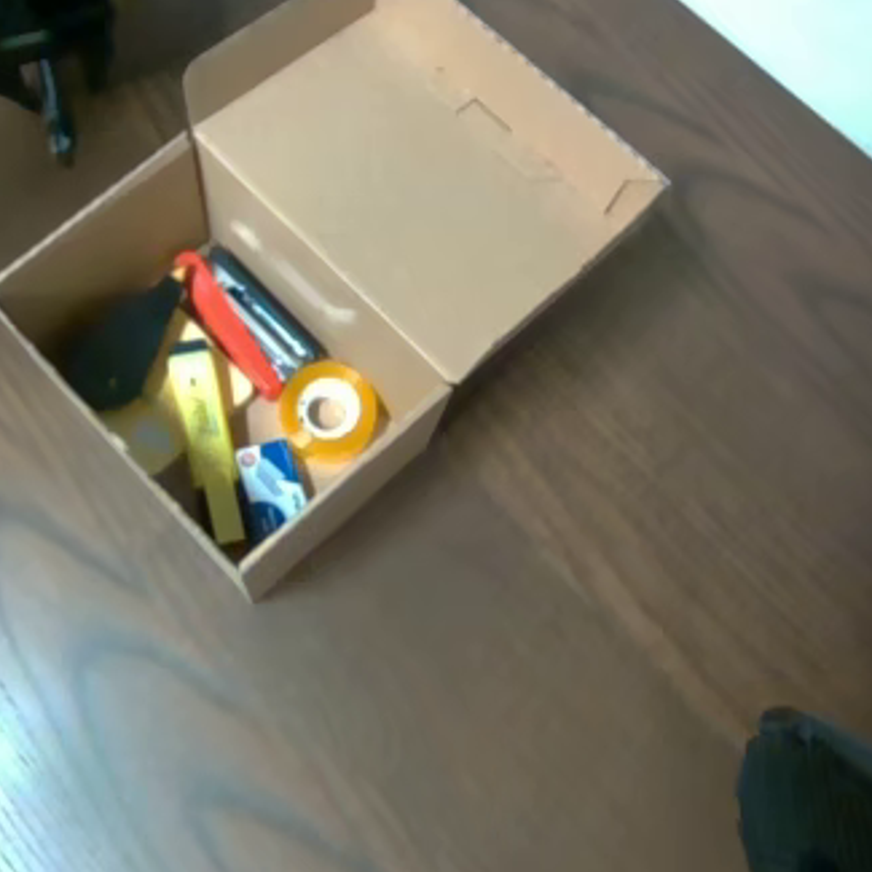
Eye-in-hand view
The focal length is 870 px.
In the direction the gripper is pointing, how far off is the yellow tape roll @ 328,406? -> Projected onto the approach axis, the distance from the fingertips to the yellow tape roll @ 328,406 comes to 39.7 centimeters.
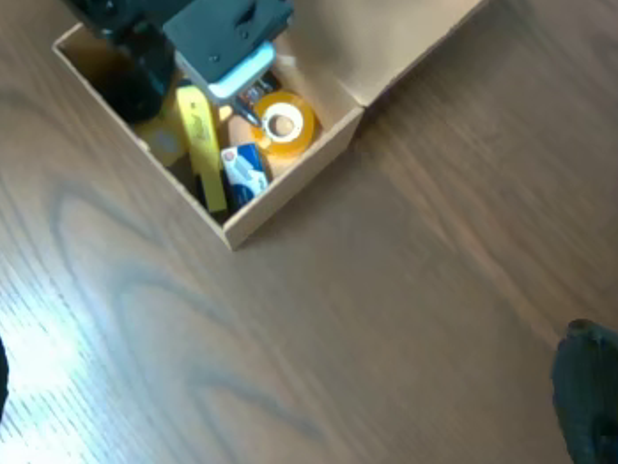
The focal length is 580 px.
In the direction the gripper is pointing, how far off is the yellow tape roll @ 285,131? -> Projected onto the approach axis, the distance from the fingertips to the yellow tape roll @ 285,131 comes to 38.8 centimeters.
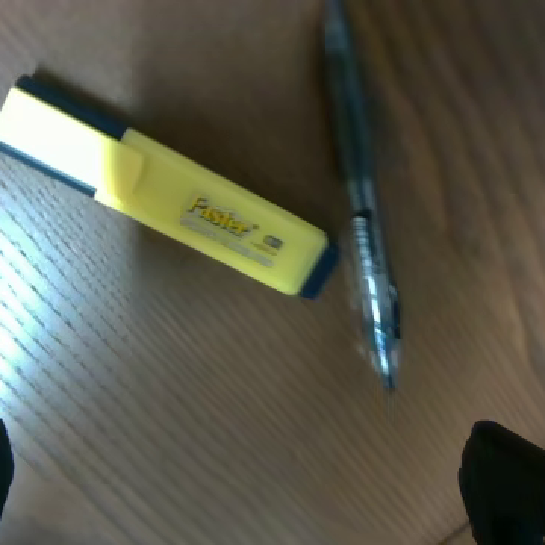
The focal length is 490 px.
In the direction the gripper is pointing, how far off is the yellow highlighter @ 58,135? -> Projected onto the approach axis, the distance from the fingertips to the yellow highlighter @ 58,135 comes to 7.5 centimeters.
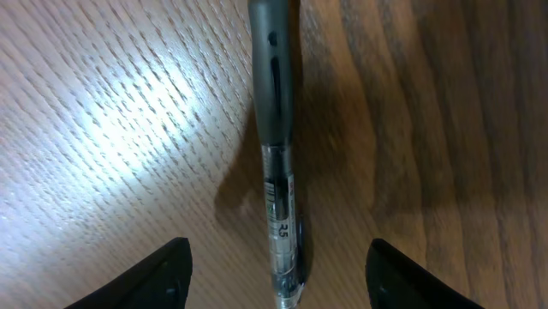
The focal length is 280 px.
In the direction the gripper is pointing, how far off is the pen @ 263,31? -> Projected onto the approach axis, the distance from the fingertips to the pen @ 263,31 comes to 1.2 centimeters.
